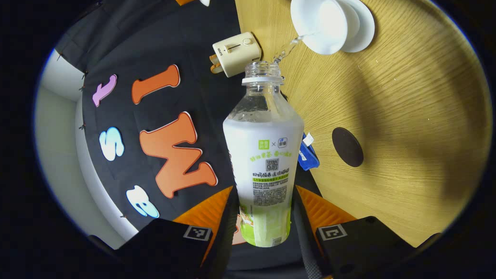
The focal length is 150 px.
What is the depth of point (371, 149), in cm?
18.2
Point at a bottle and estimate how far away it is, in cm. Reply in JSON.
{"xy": [263, 125], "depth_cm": 8.5}
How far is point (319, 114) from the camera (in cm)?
30.4
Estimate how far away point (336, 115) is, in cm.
24.1
